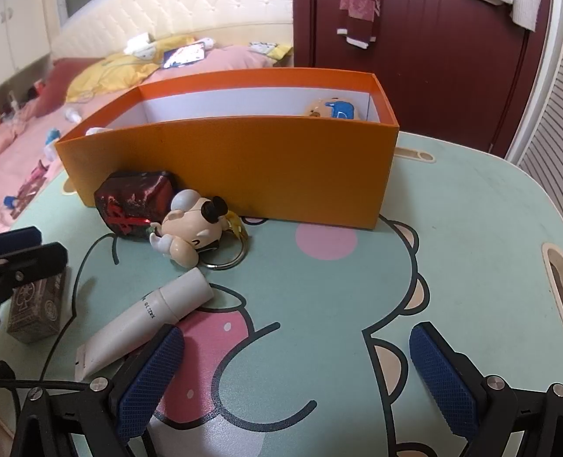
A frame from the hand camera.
What distance separates the orange box seen at (x=253, y=169) from the camera?
It's about 14.1 cm away.

Let me know the depth of the white tube seen at (x=144, y=316).
10.5 cm or so.

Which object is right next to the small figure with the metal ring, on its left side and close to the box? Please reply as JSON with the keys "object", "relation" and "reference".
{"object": "dark red block", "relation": "next to", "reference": "small figure with the metal ring"}

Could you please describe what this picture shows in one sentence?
A gripper's dark fingers reach over a pale green table with cartoon-style line drawings, which holds an open orange box, a white tube, a small figure keyring and a dark red block, with a bed and a dark red door behind.

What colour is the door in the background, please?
Dark red

